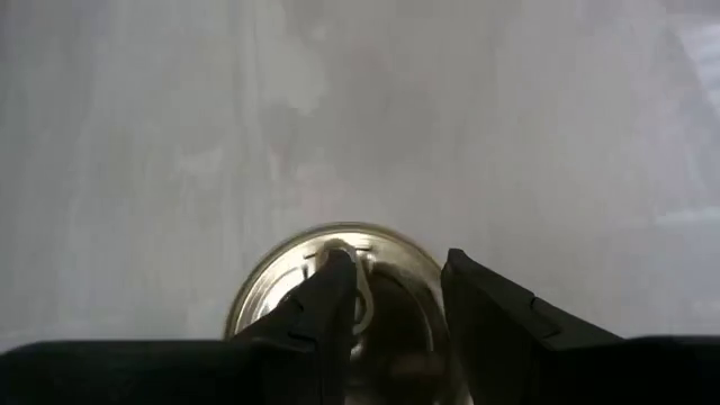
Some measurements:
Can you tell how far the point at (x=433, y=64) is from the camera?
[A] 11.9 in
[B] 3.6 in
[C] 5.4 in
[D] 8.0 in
D
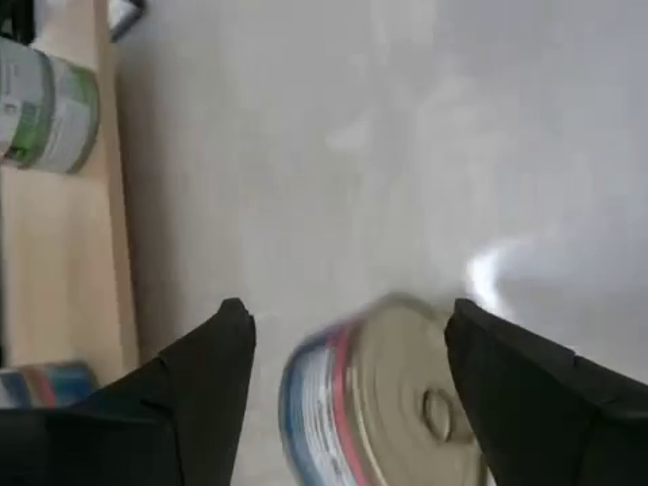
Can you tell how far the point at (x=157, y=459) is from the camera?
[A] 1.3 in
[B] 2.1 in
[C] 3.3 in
B
